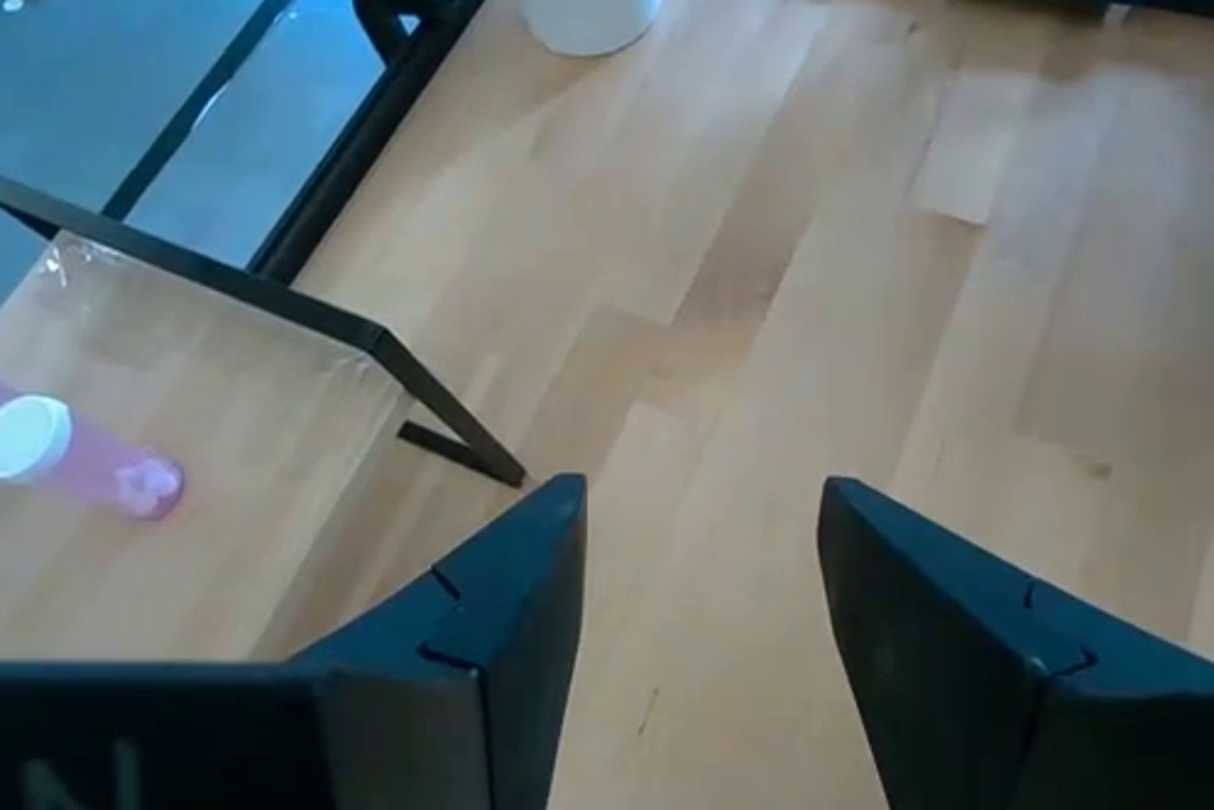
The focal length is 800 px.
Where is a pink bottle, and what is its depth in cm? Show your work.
Position in the image: (42, 446)
Edges: (71, 494), (90, 423)
Span in pixels = sqrt((90 - 71)^2 + (494 - 423)^2) = 73 px
Physical span ≈ 2.3 cm
Distance from the camera = focal length * physical span / span in pixels = 800 * 2.3 / 73 = 25.2 cm
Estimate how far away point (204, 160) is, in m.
1.84
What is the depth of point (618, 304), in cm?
46.6
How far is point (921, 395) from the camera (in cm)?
41.6
